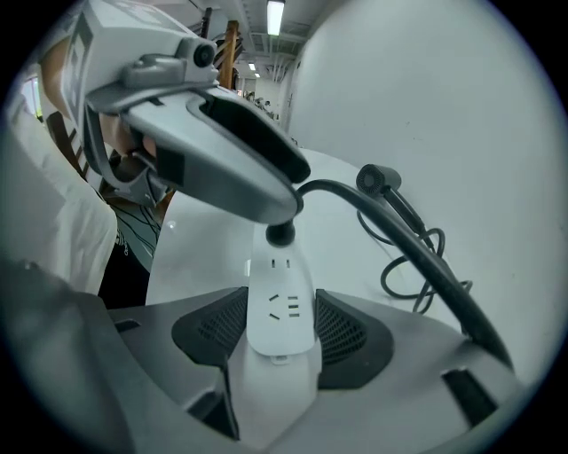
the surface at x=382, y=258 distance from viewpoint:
17.4 cm
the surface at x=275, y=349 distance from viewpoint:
6.0 cm
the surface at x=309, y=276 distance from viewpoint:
11.0 cm
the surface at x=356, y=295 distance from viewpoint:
13.4 cm
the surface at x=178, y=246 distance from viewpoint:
13.5 cm
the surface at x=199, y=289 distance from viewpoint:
11.2 cm
